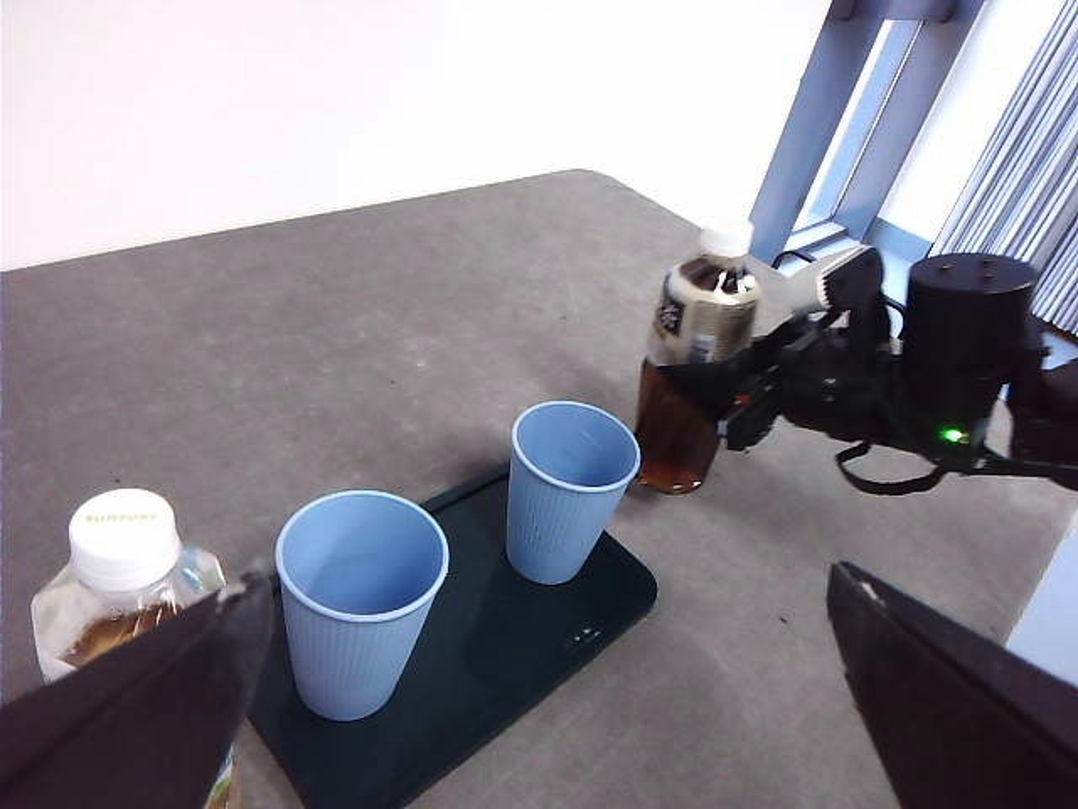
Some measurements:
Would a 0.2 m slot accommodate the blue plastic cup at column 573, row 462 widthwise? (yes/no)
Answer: yes
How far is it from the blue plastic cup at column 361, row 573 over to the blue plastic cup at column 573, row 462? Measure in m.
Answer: 0.169 m
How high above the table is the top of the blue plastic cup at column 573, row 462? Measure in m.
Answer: 0.110 m
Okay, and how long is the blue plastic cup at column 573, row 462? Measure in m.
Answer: 0.122 m
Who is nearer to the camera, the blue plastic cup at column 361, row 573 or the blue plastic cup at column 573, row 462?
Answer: the blue plastic cup at column 361, row 573
